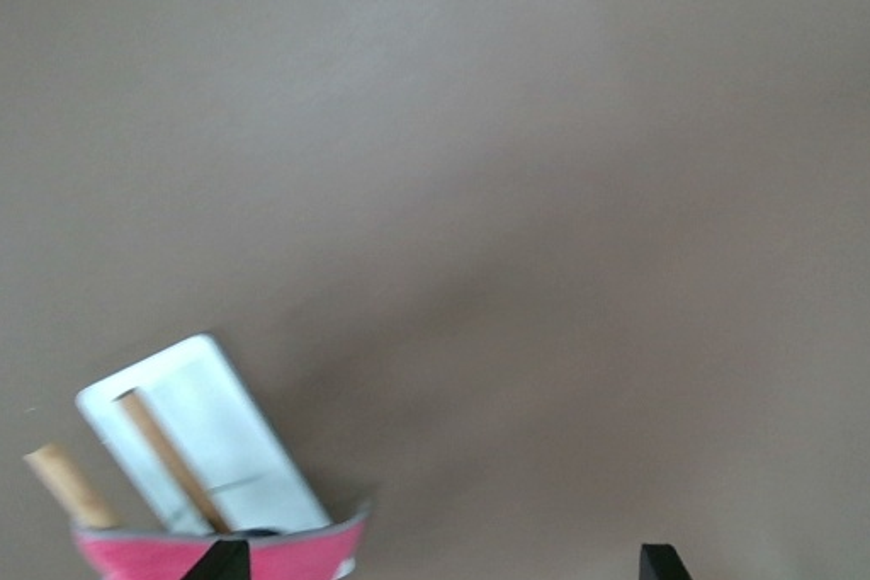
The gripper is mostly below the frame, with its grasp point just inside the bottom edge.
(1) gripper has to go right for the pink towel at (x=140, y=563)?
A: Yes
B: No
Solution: B
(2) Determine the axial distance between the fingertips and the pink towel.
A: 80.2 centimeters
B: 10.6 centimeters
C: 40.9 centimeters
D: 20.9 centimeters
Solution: D
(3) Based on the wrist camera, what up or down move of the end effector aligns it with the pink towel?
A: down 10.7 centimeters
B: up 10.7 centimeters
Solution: A
